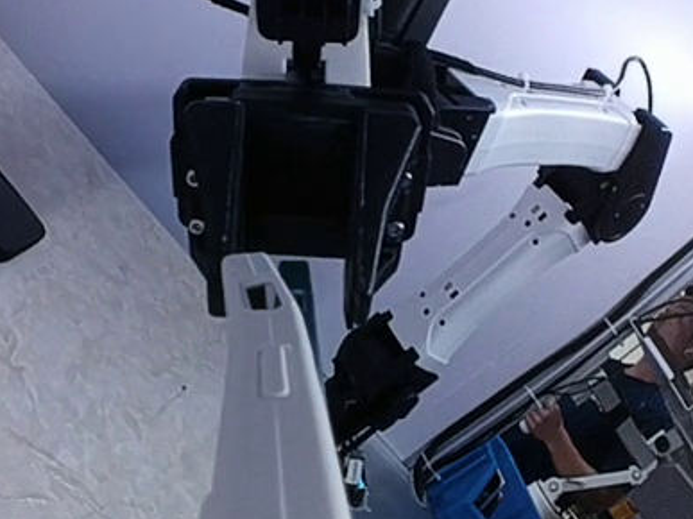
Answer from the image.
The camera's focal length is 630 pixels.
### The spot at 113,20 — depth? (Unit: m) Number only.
0.70

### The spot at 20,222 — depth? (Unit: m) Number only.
0.41

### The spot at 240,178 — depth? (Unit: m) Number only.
0.23

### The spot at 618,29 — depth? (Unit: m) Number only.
0.74

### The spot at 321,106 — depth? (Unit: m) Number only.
0.22

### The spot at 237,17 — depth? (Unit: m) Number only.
0.71

